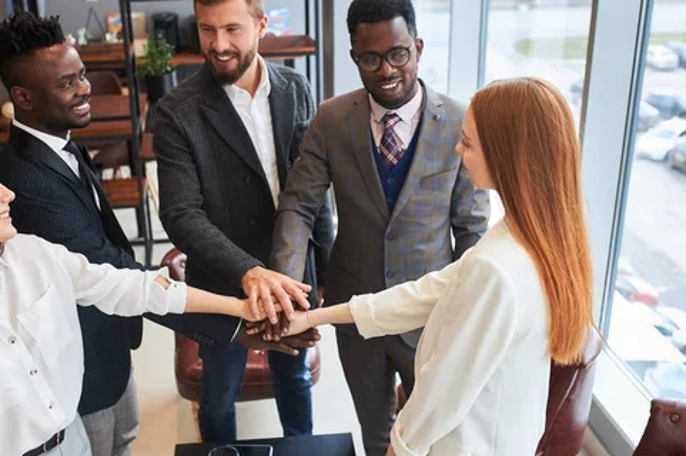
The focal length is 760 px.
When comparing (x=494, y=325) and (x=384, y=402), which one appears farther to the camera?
(x=384, y=402)

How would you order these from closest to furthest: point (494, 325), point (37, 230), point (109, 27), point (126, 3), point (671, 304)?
point (494, 325)
point (37, 230)
point (671, 304)
point (126, 3)
point (109, 27)

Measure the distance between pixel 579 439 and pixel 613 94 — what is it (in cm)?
119

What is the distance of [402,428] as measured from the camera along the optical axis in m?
1.71

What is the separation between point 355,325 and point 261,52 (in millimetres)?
2757

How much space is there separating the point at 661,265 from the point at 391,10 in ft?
5.12

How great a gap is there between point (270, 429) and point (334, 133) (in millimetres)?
1632

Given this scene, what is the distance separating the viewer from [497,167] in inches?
59.0

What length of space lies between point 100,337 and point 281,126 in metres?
0.82

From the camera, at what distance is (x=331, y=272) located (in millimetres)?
2354

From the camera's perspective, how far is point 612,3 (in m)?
2.56

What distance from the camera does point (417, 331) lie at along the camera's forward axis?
2.25 m

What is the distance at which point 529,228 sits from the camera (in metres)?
1.49

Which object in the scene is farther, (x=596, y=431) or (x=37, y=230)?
(x=596, y=431)

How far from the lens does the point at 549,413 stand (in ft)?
7.93

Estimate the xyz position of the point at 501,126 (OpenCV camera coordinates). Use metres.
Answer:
(0.31, -0.20, 1.48)

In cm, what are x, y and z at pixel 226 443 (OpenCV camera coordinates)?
(-36, 67, 236)

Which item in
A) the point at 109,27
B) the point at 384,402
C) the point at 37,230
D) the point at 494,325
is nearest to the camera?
the point at 494,325

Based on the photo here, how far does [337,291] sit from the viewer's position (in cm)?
235

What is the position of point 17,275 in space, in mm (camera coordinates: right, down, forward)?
(-718, 106, 1678)

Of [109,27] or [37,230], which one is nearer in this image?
[37,230]

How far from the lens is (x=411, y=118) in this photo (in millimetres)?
2149

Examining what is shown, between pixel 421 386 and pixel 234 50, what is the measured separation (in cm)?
114
